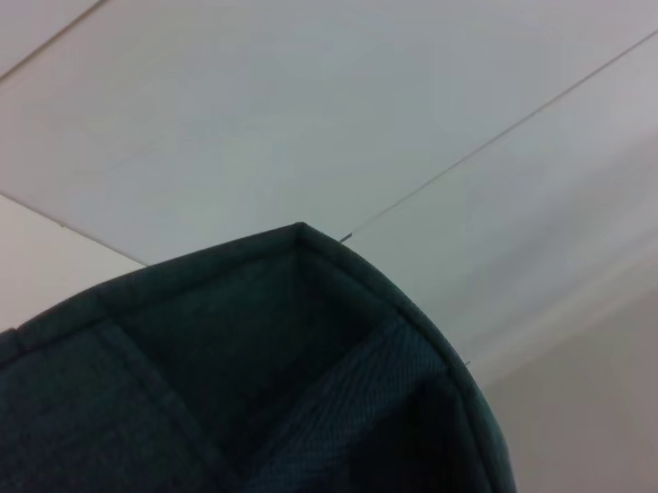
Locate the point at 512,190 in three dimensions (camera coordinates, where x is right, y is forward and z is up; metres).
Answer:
(0.207, 0.783, 0.064)

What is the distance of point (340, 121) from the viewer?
525 millimetres

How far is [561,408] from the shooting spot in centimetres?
165.3

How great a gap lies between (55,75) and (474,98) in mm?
347

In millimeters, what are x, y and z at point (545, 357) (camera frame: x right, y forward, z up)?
(520, 1675, -266)

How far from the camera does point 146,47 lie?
0.39 m

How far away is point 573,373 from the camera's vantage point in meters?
1.66

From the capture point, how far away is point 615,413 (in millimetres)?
1625

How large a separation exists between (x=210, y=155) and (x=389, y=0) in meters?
0.16

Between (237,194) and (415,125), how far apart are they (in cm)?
16.1

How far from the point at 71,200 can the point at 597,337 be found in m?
1.46

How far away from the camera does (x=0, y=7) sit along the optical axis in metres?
0.33

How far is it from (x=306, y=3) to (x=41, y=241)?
0.23 meters

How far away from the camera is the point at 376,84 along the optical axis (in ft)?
1.67

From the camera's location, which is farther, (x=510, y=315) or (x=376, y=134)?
(x=510, y=315)

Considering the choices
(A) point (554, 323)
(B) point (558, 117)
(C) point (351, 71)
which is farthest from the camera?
(A) point (554, 323)

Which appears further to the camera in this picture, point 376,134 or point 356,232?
point 356,232

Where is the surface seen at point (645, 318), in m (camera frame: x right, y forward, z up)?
(0.735, 1.633, -0.168)

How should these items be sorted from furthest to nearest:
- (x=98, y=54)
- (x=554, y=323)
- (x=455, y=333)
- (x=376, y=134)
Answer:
(x=554, y=323)
(x=455, y=333)
(x=376, y=134)
(x=98, y=54)

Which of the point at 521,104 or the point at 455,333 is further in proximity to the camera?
the point at 455,333

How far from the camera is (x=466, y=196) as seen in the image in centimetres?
74.1

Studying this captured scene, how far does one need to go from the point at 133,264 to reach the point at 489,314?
743 mm

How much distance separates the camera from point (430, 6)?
18.39 inches
